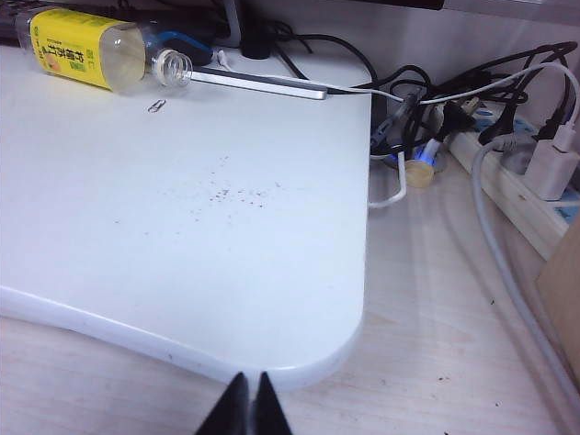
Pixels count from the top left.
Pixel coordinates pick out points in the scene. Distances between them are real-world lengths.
distance from the spot at pixel column 226, row 192 to the spot at pixel column 496, row 31 is roughly 421 millimeters
The spot at pixel column 384, row 178 and the spot at pixel column 267, row 159 sit about 152 millimeters from each other.
The spot at pixel column 496, row 31 has a depth from the camera of 503 millimeters.
The spot at pixel column 384, row 178 sits 423 millimeters from the camera.
